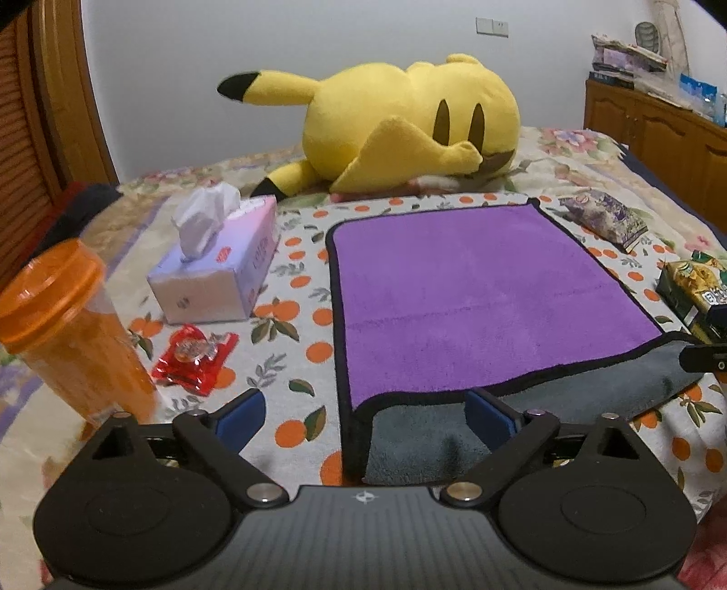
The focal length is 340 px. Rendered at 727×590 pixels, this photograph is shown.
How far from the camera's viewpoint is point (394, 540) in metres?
0.047

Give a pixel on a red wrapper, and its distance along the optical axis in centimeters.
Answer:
(196, 358), 23.4 centimeters

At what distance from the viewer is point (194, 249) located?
0.828 ft

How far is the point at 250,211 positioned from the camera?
1.071 feet

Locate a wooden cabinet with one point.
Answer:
(658, 135)

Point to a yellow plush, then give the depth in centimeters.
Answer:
(409,132), 40.2 centimeters

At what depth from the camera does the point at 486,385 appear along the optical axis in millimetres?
205

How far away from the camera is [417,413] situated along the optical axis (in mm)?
189

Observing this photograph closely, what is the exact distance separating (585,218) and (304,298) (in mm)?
377

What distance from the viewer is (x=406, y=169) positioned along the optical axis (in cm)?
45.4

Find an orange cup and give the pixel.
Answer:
(68, 327)

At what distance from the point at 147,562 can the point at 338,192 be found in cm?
53.8

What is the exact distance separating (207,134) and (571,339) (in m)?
1.673

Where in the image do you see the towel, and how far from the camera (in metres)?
(472, 290), 0.288 metres

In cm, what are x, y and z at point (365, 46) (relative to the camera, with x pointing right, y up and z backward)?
(-0.3, 118.1, -114.7)

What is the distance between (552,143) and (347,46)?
100.7 centimetres

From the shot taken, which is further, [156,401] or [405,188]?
[405,188]

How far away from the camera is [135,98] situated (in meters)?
1.097

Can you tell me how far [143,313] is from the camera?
0.296 metres

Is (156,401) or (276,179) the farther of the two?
(276,179)

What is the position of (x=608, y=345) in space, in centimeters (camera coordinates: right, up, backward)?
(19.7, -2.5, -22.4)

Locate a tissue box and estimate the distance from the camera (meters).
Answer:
[218,268], 0.250 meters

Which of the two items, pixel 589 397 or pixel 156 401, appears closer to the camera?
pixel 589 397
